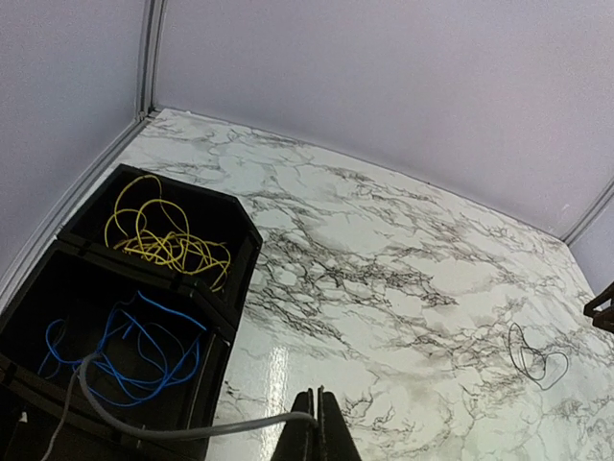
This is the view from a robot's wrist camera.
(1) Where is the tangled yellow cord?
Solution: In the farther black bin
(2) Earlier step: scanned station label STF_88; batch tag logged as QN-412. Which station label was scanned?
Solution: The scanned station label was STF_88.
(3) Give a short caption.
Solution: Robot gripper sorting colored cables into bins
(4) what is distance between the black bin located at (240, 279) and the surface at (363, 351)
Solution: 15.4 cm
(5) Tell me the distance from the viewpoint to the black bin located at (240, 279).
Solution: 31.7 cm
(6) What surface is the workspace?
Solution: A white marble-patterned tabletop
